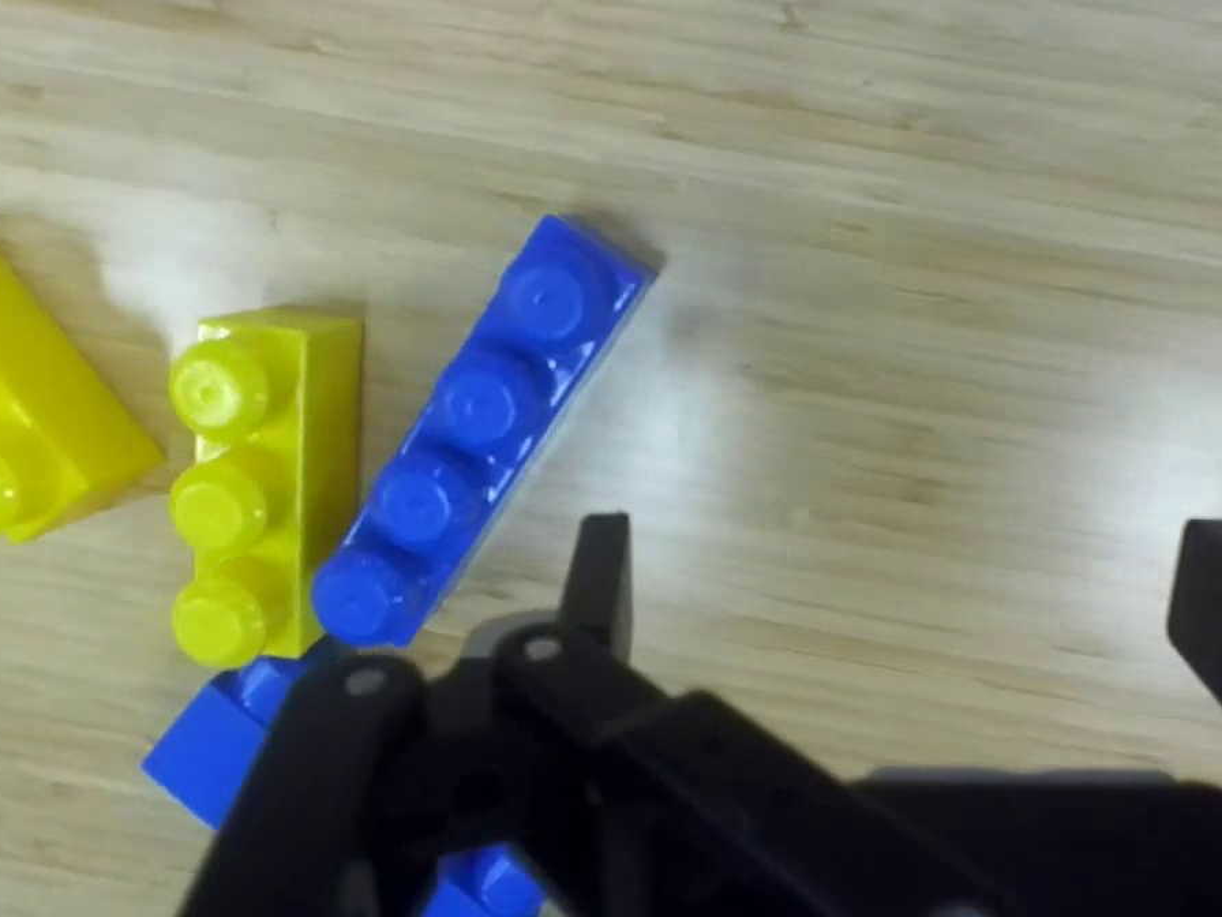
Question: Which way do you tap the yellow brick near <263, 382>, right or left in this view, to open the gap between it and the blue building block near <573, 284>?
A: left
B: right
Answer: A

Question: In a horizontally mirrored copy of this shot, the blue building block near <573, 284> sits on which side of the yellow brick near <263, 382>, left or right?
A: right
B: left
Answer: B

